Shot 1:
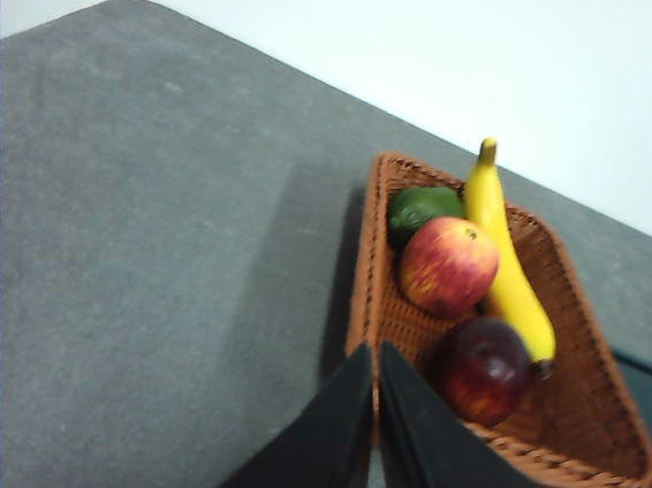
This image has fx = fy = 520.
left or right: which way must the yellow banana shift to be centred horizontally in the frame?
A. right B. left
B
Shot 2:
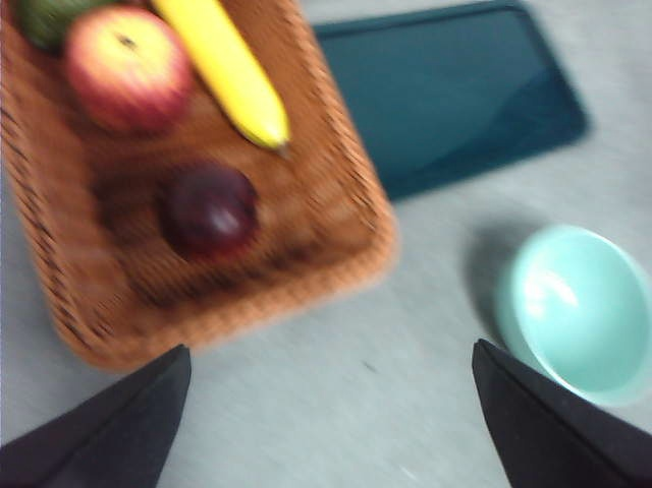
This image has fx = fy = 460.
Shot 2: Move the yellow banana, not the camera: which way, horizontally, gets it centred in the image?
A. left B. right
B
